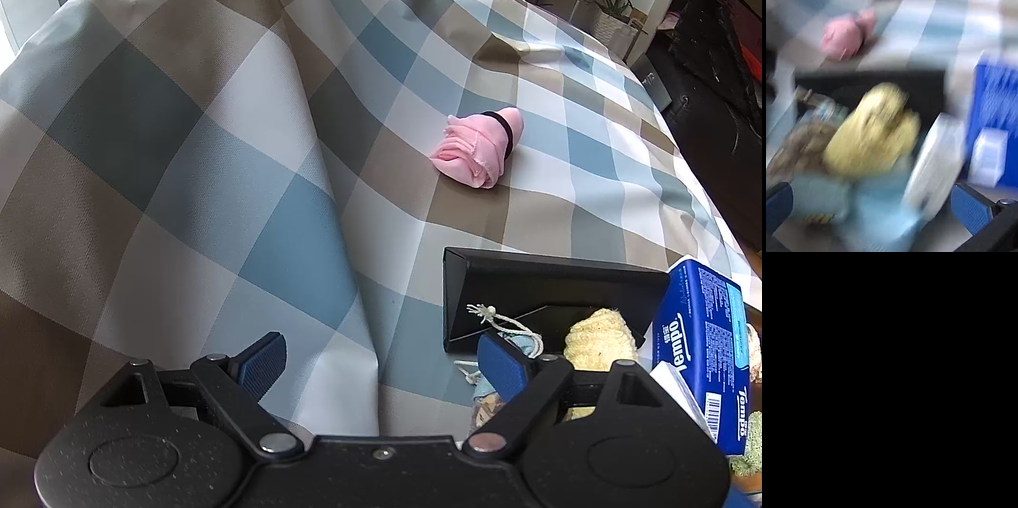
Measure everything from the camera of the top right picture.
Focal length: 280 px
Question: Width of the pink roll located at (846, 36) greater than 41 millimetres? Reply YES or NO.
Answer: YES.

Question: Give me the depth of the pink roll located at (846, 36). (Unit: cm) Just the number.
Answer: 37.4

